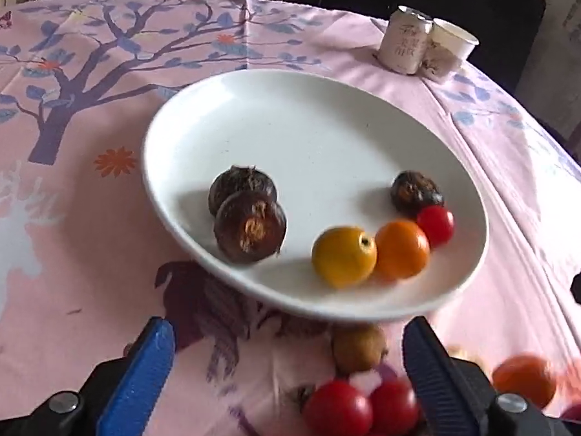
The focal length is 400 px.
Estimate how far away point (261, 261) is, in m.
0.23
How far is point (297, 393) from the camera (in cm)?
19.4
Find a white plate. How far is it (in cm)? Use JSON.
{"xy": [293, 121], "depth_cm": 35.2}
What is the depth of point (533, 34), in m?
1.29
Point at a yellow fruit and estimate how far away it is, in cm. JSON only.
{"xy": [343, 255], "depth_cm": 21.5}
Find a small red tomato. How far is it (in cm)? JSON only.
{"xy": [435, 223], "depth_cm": 26.7}
